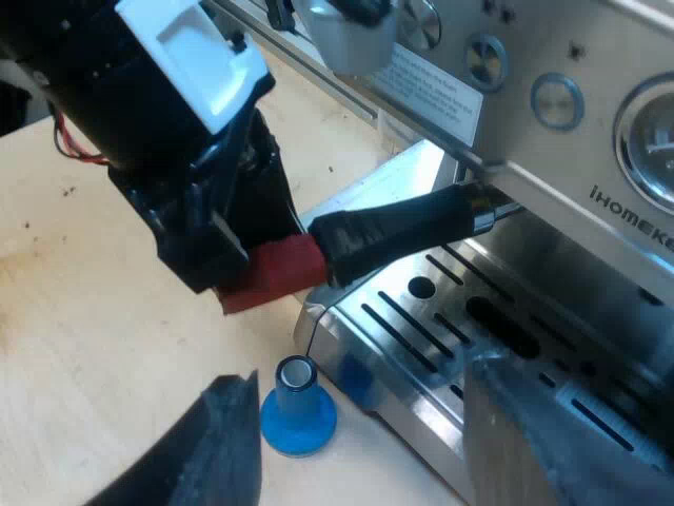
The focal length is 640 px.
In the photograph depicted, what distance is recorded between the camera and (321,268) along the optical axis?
0.918ft

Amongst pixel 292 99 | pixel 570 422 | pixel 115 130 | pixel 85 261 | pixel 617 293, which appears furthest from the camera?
pixel 292 99

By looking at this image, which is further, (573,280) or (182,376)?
(182,376)

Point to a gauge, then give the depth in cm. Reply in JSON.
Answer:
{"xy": [652, 137], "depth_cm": 19.5}

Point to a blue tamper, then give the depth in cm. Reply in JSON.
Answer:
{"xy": [298, 407], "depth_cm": 38.9}

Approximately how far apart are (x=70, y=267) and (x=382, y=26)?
14.58 inches

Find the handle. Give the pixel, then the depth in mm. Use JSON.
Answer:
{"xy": [400, 232], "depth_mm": 281}

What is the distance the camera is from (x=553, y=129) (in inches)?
8.70

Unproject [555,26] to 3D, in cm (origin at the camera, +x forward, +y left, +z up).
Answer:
(19.8, -6.4, 7.3)

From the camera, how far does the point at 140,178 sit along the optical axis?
0.236m

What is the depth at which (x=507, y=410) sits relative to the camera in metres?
0.098

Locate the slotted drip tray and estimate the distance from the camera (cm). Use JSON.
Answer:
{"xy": [473, 337], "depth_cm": 41.3}

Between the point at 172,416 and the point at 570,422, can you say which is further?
the point at 172,416

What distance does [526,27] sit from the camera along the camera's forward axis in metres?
0.207

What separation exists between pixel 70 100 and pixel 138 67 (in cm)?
2.7

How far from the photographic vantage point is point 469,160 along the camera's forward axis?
26.1 cm

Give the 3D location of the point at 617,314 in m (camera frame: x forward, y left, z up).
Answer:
(0.398, -0.166, -0.030)

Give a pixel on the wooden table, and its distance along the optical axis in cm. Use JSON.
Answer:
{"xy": [95, 317], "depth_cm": 47.9}

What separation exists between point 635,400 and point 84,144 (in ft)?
1.645

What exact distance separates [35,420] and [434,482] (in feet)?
0.866

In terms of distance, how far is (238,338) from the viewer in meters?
0.472

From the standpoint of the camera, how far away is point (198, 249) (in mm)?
206
